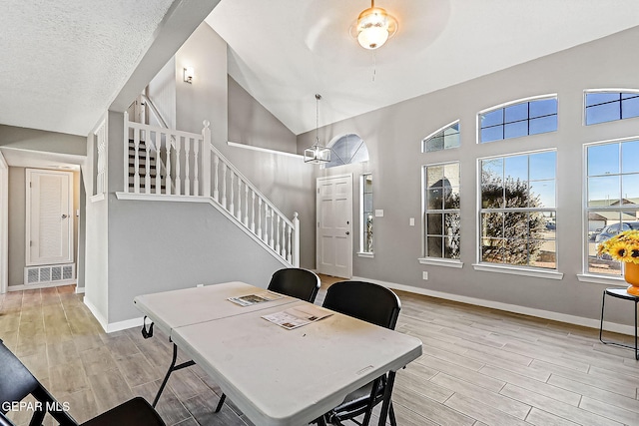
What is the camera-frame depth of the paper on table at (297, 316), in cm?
163.4
